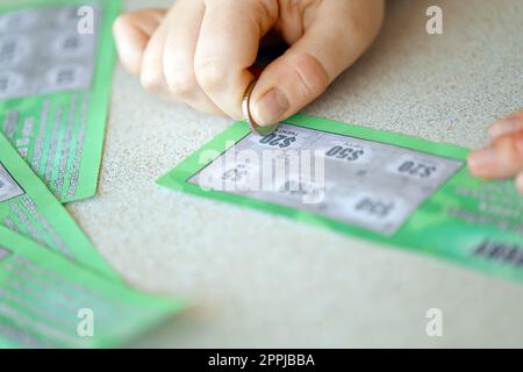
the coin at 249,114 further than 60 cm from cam No.
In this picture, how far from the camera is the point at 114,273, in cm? Roughly 39.6 cm from the viewpoint.
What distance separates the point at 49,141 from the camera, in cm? Roughly 47.9 cm.
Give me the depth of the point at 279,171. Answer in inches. Around 16.9 in.
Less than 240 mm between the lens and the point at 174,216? No.
